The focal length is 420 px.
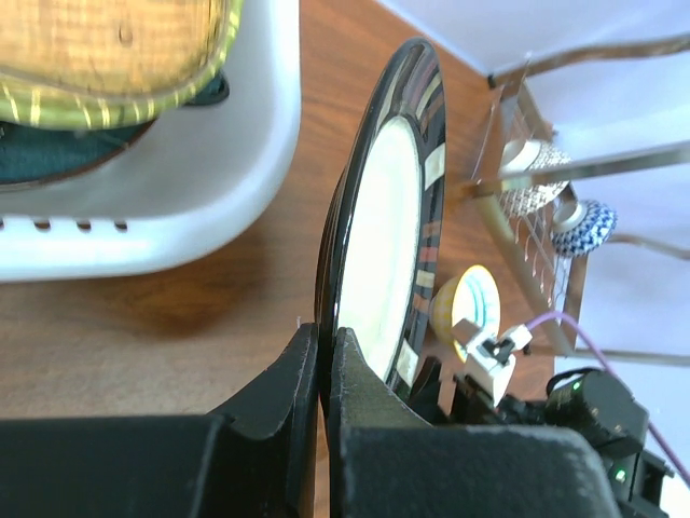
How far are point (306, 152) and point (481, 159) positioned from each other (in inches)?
11.95

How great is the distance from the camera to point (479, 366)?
396 mm

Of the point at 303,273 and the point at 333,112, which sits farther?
the point at 333,112

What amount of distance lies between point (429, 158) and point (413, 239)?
0.162ft

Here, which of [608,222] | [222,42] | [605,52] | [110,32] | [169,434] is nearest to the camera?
[169,434]

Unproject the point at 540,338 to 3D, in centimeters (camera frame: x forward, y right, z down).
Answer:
(80.3, 36.3, 14.5)

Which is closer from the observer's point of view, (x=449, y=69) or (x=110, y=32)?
(x=110, y=32)

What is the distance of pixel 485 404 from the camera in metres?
0.375

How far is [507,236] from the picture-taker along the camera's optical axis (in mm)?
557

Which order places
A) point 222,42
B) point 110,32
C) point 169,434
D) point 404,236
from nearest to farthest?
1. point 169,434
2. point 110,32
3. point 222,42
4. point 404,236

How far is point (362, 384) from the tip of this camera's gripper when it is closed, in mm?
59

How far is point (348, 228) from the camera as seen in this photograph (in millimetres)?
125

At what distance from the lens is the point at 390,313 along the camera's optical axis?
0.242 metres

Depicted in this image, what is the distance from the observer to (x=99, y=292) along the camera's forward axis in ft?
0.900

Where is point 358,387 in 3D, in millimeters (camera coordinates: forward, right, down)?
(88, 1, 26)

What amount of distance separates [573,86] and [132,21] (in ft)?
2.403

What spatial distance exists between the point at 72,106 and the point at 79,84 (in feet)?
0.037

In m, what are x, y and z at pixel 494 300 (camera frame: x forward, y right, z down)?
(0.568, 0.193, 0.051)

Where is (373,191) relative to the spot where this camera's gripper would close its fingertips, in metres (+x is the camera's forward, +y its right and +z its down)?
(0.049, 0.018, -0.058)

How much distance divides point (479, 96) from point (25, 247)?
2.158 ft

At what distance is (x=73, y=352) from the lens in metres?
0.263

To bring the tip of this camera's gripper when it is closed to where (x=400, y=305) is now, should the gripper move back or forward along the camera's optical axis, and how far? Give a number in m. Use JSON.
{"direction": "forward", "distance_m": 0.106}

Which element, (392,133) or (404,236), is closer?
(392,133)

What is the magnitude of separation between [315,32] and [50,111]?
316 millimetres

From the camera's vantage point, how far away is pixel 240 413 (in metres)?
0.073

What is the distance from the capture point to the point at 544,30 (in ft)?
1.858

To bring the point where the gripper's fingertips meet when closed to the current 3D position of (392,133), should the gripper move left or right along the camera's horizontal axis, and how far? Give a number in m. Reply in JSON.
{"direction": "right", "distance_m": 0.027}
